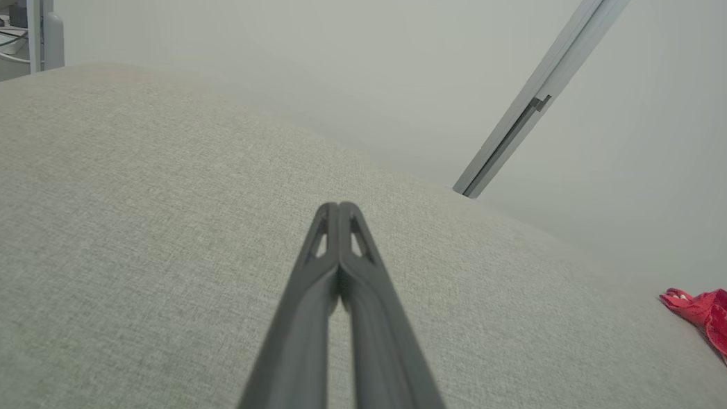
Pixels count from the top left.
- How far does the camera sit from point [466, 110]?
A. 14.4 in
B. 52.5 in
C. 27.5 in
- C. 27.5 in
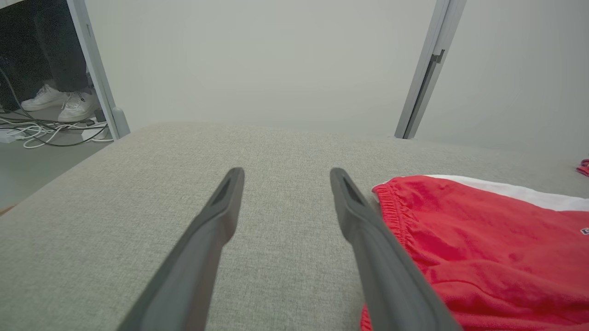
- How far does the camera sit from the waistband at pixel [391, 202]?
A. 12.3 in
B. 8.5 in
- B. 8.5 in
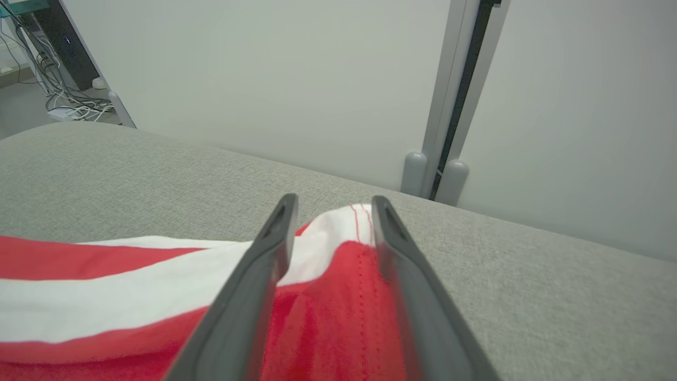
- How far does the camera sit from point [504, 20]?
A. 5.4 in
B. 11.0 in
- B. 11.0 in
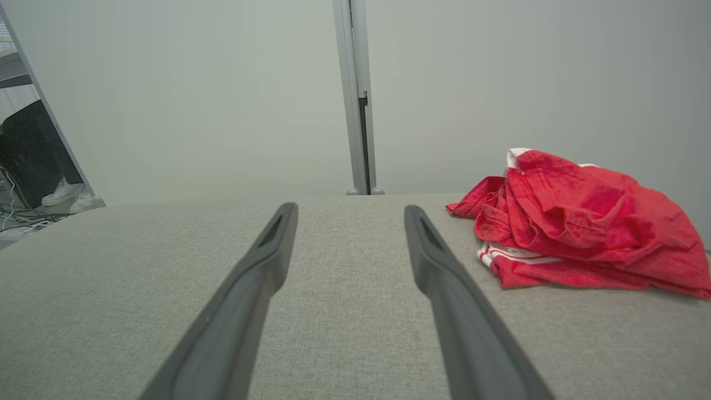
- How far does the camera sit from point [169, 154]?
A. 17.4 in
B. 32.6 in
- B. 32.6 in
